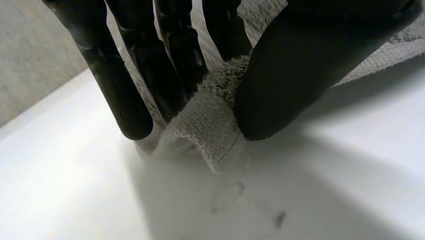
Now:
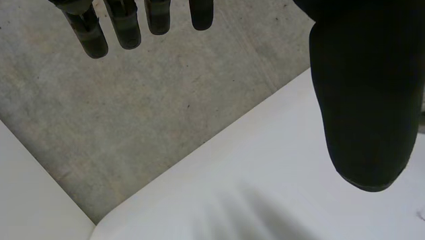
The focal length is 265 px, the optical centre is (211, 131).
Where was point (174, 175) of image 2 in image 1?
[76, 83]
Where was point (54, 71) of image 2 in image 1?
out of view
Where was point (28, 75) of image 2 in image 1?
out of view
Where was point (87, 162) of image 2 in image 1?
out of view
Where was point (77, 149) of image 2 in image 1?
out of view
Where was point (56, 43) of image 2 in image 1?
out of view
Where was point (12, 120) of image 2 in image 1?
out of view
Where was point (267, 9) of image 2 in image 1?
out of view
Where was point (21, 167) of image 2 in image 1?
out of view
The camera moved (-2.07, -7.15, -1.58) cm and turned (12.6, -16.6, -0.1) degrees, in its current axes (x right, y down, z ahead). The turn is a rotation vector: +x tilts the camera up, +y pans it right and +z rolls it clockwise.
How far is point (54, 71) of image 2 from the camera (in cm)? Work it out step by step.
Same point in image 1: out of view, so can't triangulate
Depth ≈ 58.7 cm
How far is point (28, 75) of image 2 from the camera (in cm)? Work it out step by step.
Same point in image 1: out of view, so can't triangulate
Depth ≈ 57.9 cm
